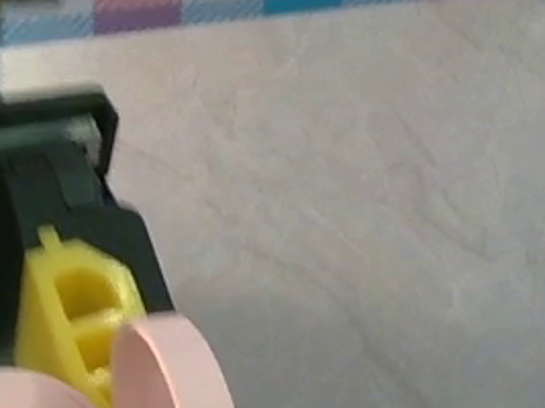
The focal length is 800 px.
Is the surface at (178, 98) in front of the surface at (129, 374), as seen from the camera? Reply YES or NO.
NO
Depth-wise, which is further back, the surface at (54, 360) or the surface at (266, 100)?
The surface at (266, 100)
Of the surface at (88, 307) and the surface at (480, 262), which sits deeper in the scene?
The surface at (480, 262)
Depth estimate for the surface at (354, 47), please.
29 inches
I want to know how far the surface at (266, 100) is from the surface at (88, 307).
20 inches
Tell me the distance between the surface at (129, 374) and the surface at (54, 360).
1 inch
